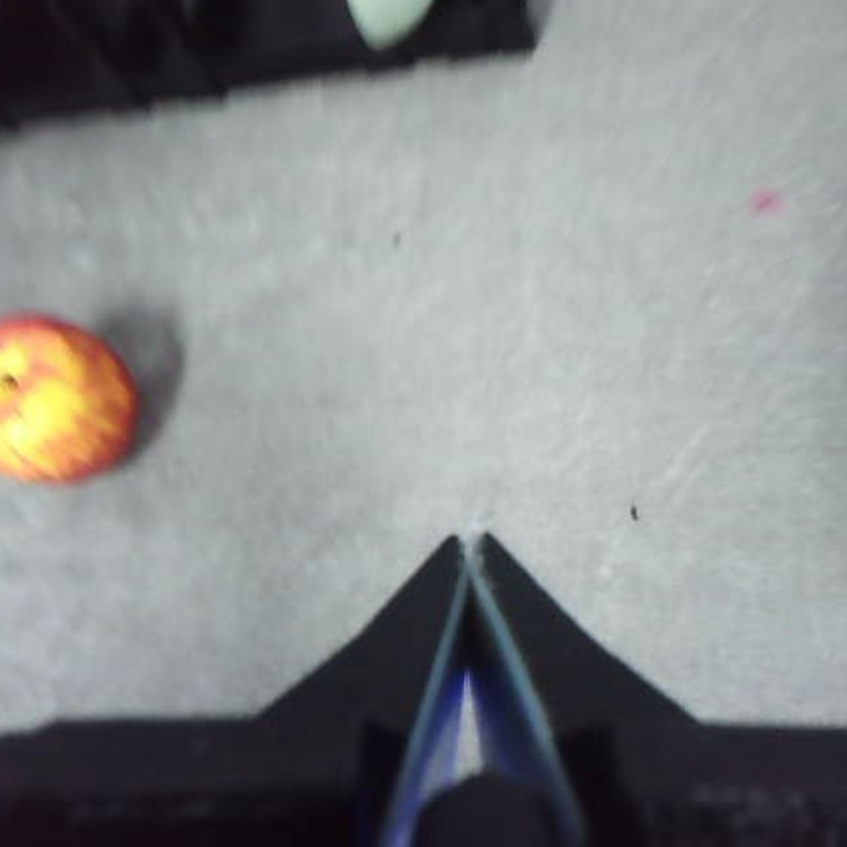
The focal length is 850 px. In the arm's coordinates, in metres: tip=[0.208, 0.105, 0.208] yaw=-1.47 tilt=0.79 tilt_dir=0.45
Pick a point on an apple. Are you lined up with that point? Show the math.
Apple: at (40, 400)
Going straight down, the gripper lands at: (645, 644)
Gap right in the image ~ -0.235 m
Gap up in the image ~ 0.097 m
Image right, in the arm's axes = (cos(yaw), sin(yaw)) = (cos(-1.47), sin(-1.47)) = (0.101, -0.995)
Image up, in the arm's axes = (-sin(yaw), cos(yaw)) = (0.995, 0.101)
Move = gap right * image right + gap up * image up = -0.235 * (0.101, -0.995) + 0.097 * (0.995, 0.101) = (0.073, 0.244) m
Goal = tip + move = (0.208, 0.105) + (0.073, 0.244) = (0.281, 0.349) m
Distance to move = sqrt(0.073**2 + 0.244**2) = 0.255 m
Lined up (within 0.02 m)? 0.255 >= 0.02, so no
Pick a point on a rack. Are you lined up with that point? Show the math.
Rack: at (214, 27)
Going straight down, the gripper lands at: (645, 644)
Gap right in the image ~ -0.200 m
Gap up in the image ~ 0.310 m
Image right, in the arm's axes = (cos(yaw), sin(yaw)) = (cos(-1.47), sin(-1.47)) = (0.101, -0.995)
Image up, in the arm's axes = (-sin(yaw), cos(yaw)) = (0.995, 0.101)
Move = gap right * image right + gap up * image up = -0.200 * (0.101, -0.995) + 0.310 * (0.995, 0.101) = (0.288, 0.230) m
Goal = tip + move = (0.208, 0.105) + (0.288, 0.230) = (0.496, 0.335) m
Distance to move = sqrt(0.288**2 + 0.230**2) = 0.369 m
Lined up (within 0.02 m)? 0.369 >= 0.02, so no
